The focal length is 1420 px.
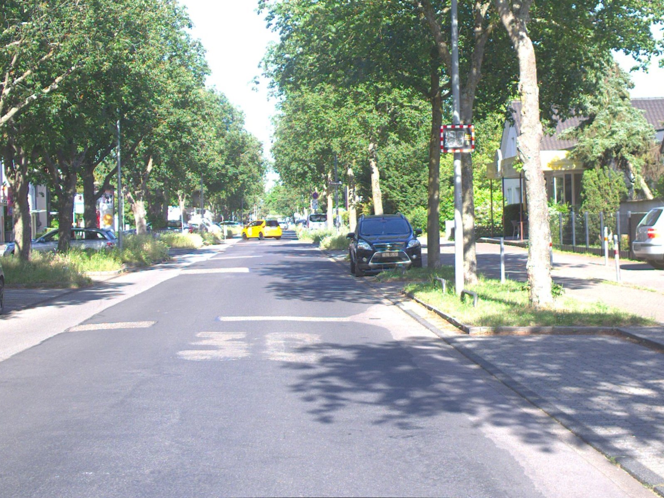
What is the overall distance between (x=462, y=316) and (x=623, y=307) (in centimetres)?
265

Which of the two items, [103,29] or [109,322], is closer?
[109,322]

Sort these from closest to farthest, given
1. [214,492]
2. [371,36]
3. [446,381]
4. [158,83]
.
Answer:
[214,492]
[446,381]
[371,36]
[158,83]

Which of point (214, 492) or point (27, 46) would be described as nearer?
point (214, 492)

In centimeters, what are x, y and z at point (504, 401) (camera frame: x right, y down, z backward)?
(147, 129, -1217)

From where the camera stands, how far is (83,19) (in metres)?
35.1

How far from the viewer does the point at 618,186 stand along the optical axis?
47.4m

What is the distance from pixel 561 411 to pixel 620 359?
12.5 feet

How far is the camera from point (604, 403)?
11790 mm

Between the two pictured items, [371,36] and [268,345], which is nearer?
[268,345]

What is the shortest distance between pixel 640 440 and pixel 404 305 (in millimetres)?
15676

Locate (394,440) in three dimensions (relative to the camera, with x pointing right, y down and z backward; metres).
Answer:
(0.44, 1.34, -10.02)

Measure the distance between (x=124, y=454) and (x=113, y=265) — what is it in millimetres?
35501

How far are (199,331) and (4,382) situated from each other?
19.5ft

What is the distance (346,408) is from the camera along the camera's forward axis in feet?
38.7

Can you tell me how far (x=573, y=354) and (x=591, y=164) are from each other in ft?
123

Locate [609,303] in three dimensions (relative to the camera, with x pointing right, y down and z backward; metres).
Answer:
(4.44, 0.87, -22.83)

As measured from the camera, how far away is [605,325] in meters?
18.2

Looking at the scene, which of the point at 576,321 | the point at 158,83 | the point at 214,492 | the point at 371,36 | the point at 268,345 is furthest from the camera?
the point at 158,83

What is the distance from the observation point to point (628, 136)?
4780 centimetres

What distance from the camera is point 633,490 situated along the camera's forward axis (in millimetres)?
8131

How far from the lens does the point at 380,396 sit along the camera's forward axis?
41.3 ft

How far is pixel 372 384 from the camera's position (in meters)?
13.5
